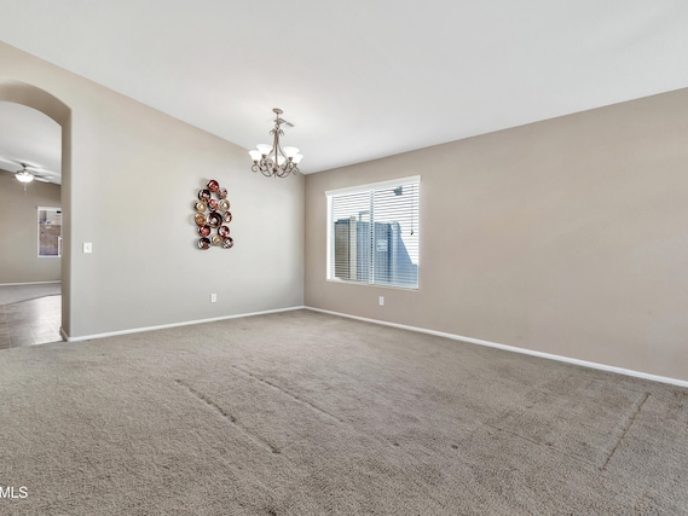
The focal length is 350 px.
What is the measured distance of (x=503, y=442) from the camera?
2.05 m

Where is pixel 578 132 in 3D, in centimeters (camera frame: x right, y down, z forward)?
(226, -122, 351)

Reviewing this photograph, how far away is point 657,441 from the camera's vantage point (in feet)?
6.99

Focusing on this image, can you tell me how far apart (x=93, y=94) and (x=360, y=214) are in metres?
3.78

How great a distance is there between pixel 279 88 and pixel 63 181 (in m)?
2.86

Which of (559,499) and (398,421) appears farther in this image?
(398,421)

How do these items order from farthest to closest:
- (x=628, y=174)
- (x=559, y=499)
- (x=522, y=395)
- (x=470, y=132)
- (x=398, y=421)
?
1. (x=470, y=132)
2. (x=628, y=174)
3. (x=522, y=395)
4. (x=398, y=421)
5. (x=559, y=499)

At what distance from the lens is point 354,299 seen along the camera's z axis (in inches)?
219

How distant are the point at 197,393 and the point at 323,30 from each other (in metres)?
2.97

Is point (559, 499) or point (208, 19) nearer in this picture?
point (559, 499)

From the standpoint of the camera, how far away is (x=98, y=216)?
403cm

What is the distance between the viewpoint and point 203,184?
16.3 feet

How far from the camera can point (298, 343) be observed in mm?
4049

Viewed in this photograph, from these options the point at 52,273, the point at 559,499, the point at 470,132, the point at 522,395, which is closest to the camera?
the point at 559,499

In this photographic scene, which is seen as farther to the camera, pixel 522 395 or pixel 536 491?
pixel 522 395

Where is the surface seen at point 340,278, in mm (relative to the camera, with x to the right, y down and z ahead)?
(-75, 346, 5941)

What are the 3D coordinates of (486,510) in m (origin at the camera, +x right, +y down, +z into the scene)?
(0.60, 1.06, 1.51)

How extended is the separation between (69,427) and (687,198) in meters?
4.84

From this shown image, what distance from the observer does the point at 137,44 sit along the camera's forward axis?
10.7ft

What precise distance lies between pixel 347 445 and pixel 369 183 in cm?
402

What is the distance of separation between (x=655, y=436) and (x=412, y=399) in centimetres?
142

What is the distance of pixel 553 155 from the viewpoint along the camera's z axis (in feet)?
12.0

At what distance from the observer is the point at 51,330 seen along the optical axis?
4409 millimetres
